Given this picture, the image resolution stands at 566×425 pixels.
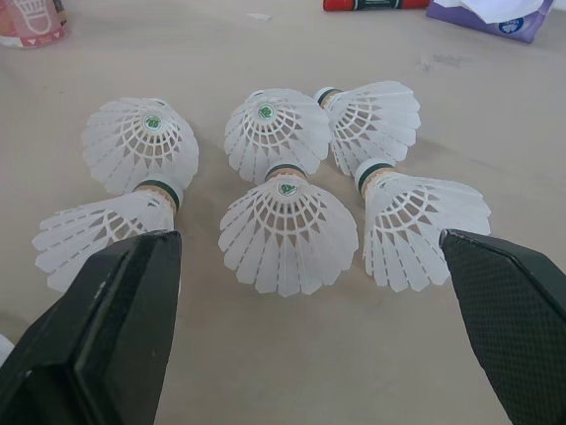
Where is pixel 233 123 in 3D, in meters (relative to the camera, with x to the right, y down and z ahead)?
(-0.031, -0.056, 0.241)

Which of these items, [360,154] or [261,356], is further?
[360,154]

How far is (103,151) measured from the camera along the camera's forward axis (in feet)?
0.712

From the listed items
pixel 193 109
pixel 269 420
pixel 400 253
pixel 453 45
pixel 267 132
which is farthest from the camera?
pixel 453 45

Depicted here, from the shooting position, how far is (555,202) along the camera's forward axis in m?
0.237

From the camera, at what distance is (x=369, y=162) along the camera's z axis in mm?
232

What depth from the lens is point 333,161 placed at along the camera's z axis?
26.0 cm

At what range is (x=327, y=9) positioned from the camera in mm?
438

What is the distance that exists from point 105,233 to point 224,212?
0.068 meters

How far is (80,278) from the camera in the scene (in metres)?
0.067

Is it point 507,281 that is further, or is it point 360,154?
point 360,154

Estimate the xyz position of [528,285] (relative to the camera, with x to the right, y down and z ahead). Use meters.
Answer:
(0.043, 0.013, 0.069)

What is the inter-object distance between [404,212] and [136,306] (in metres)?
0.150

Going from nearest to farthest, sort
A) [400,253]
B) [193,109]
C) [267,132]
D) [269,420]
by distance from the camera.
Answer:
[269,420] → [400,253] → [267,132] → [193,109]

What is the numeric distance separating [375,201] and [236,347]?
0.331 ft

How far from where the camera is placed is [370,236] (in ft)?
0.643

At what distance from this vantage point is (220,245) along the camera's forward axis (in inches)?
7.45

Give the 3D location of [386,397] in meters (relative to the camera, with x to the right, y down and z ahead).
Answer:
(0.040, 0.072, 0.152)

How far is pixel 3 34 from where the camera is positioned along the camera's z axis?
0.336m

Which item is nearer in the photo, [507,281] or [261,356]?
[507,281]

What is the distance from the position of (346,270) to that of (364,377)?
0.055 metres

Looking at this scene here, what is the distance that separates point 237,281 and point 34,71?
0.273 metres

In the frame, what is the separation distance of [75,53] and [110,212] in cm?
24.0
